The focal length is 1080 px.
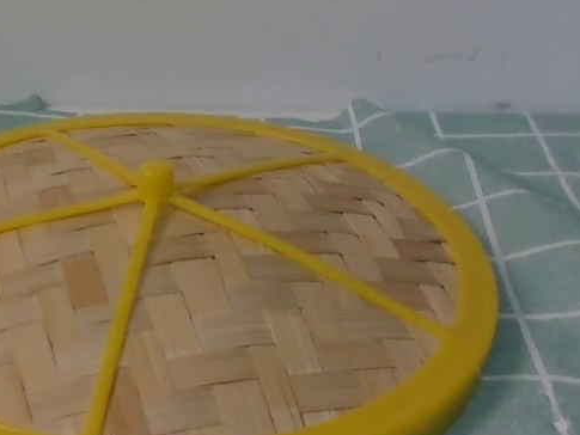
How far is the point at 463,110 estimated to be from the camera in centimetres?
58.6

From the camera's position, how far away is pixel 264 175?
1.473ft

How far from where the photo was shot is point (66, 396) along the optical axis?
1.097 feet

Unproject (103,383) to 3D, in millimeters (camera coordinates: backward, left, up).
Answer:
(-338, 59, -52)

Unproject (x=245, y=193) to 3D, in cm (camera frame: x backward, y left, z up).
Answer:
(-42.7, 1.7, 1.0)

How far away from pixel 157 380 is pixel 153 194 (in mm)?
92

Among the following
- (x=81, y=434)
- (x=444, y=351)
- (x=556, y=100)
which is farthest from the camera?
(x=556, y=100)

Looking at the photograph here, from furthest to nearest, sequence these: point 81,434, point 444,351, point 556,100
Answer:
point 556,100 → point 444,351 → point 81,434

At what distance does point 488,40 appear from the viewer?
567 millimetres

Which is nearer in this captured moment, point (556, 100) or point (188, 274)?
point (188, 274)

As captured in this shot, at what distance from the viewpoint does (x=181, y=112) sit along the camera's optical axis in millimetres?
577

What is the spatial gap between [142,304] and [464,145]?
0.780 feet

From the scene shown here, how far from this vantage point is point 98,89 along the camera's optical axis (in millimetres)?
568

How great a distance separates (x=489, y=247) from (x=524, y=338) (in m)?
0.062

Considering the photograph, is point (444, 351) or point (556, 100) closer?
point (444, 351)

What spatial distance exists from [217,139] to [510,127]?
6.43 inches

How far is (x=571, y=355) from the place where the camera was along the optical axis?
0.399 meters

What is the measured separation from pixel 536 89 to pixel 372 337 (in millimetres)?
256

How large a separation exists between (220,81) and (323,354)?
246 millimetres

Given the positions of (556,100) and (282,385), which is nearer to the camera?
(282,385)

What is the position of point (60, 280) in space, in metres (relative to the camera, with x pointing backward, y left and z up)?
(-0.374, 0.080, -0.022)

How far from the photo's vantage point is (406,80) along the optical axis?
575 mm

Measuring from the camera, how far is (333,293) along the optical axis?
381 millimetres
